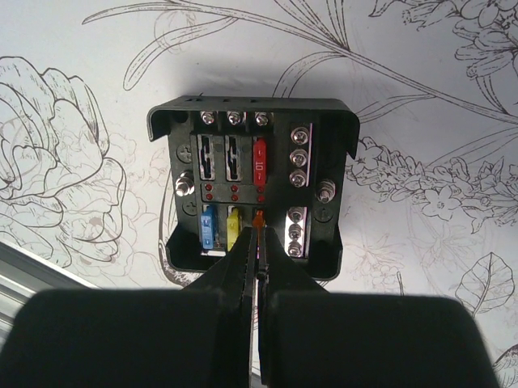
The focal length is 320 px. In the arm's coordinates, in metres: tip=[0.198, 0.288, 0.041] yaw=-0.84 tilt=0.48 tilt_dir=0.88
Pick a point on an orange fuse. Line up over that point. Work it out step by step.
Orange fuse: at (259, 216)
Spot straight below the gripper: (251, 224)
Error right in the picture ≈ 0.004 m
Error up in the picture ≈ 0.006 m
Picture right, in the arm's axes = (cos(yaw), sin(yaw)) = (cos(-0.84), sin(-0.84)) = (0.667, -0.745)
Picture up, in the arm's axes = (-sin(yaw), cos(yaw)) = (0.745, 0.667)
Move = error right × picture right + error up × picture up = 0.004 × (0.667, -0.745) + 0.006 × (0.745, 0.667) = (0.007, 0.001) m
New position = tip + move = (0.198, 0.288) + (0.007, 0.001) = (0.205, 0.289) m
Distance to move = √(0.007² + 0.001²) = 0.007 m
Lined up before the move (within 0.02 m)? 0.007 < 0.02, so yes
